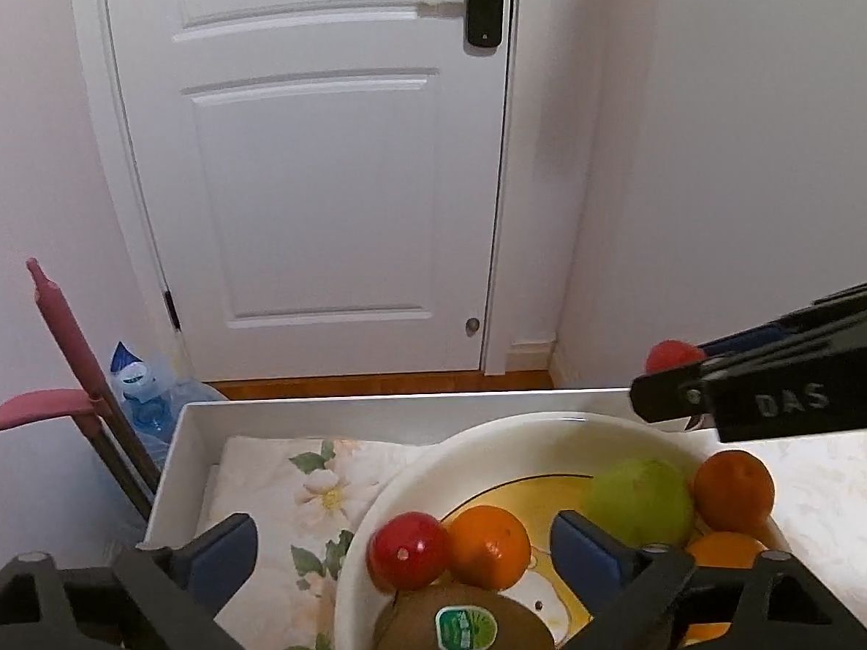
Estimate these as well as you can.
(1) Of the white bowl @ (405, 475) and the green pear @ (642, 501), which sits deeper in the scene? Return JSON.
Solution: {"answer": "white bowl"}
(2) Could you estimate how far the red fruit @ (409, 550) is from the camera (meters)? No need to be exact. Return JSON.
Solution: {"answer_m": 0.19}
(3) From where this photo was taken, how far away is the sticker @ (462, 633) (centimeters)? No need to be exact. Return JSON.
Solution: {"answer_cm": 17}
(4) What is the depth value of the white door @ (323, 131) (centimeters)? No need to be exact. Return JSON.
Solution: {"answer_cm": 96}
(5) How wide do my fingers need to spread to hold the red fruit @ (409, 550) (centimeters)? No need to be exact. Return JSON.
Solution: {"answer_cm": 3}
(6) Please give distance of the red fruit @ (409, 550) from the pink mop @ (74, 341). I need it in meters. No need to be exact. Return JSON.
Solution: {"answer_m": 0.28}
